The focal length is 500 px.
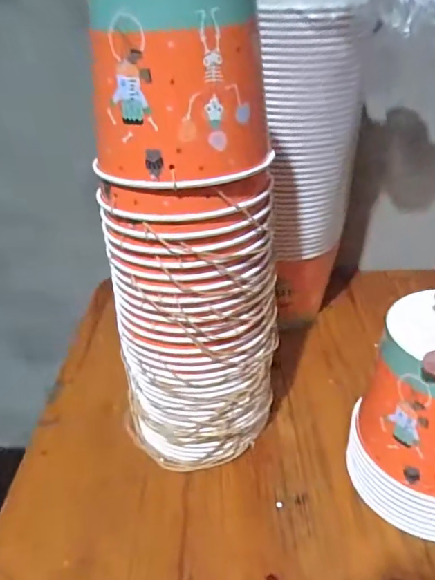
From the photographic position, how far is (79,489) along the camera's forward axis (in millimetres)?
533

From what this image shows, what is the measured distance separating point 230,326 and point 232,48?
238 mm

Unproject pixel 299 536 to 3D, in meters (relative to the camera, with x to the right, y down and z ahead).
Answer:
(0.080, 0.241, 0.476)

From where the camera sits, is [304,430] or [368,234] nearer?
[304,430]

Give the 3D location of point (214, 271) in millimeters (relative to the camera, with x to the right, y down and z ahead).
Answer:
(-2, -16, 441)

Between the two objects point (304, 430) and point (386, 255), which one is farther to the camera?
point (386, 255)

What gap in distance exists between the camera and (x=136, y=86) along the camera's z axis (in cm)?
37.4

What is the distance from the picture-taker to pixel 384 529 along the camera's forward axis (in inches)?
18.97

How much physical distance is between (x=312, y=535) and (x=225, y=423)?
13.8cm

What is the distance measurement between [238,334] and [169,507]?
0.659ft

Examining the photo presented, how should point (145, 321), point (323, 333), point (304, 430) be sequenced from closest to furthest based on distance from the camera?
point (145, 321) → point (304, 430) → point (323, 333)

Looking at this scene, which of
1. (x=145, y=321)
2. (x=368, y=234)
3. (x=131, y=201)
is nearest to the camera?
(x=131, y=201)

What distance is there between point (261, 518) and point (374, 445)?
0.445 feet

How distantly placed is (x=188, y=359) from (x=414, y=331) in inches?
8.28

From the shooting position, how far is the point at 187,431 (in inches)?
21.01

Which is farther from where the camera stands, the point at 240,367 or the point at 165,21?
the point at 240,367

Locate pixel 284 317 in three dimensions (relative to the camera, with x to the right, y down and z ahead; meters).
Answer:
(0.101, 0.042, 0.747)

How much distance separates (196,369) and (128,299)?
0.096 metres

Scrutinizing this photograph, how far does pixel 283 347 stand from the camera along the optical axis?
72.2 cm

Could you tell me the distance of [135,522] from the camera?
1.632 feet

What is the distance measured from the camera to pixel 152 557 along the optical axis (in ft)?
1.527

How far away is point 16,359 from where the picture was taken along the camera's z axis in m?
1.138

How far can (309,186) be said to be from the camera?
625mm
